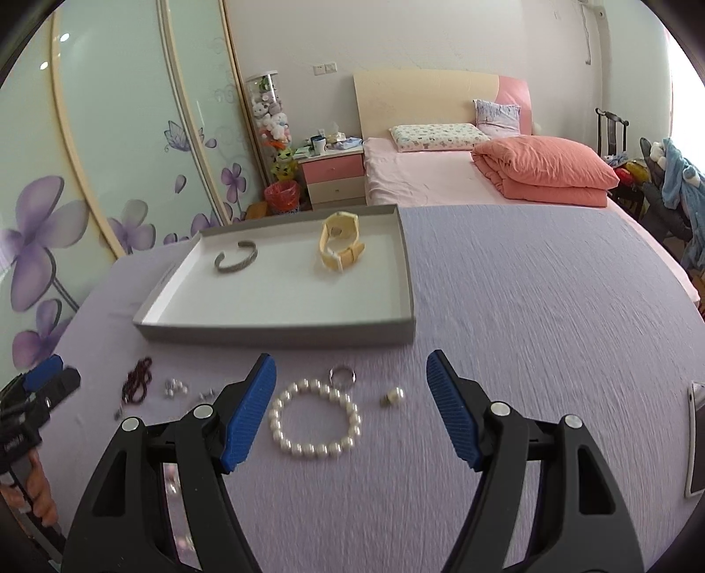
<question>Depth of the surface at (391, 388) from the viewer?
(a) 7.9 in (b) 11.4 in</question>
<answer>(a) 7.9 in</answer>
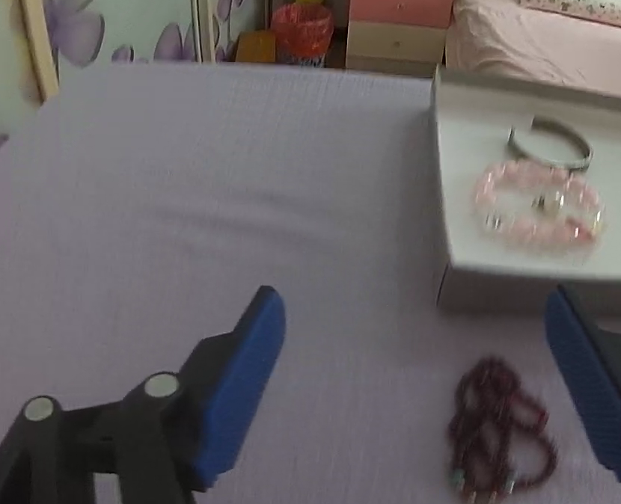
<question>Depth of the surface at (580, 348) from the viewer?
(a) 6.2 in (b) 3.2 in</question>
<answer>(b) 3.2 in</answer>
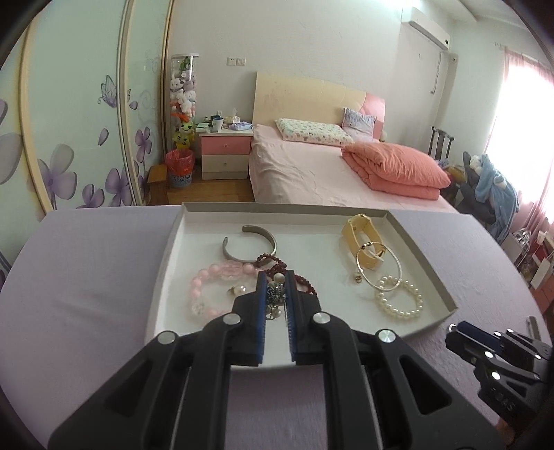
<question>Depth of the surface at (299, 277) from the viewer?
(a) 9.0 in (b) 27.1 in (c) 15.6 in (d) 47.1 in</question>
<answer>(a) 9.0 in</answer>
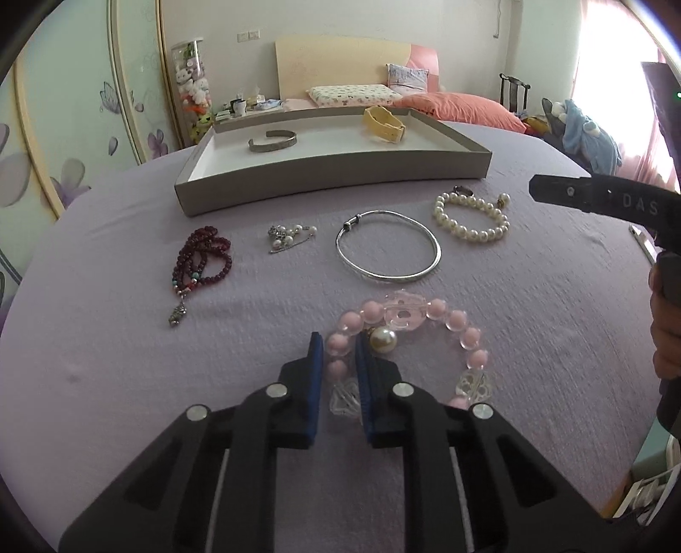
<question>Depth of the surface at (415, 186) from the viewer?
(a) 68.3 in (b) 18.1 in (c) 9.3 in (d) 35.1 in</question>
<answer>(c) 9.3 in</answer>
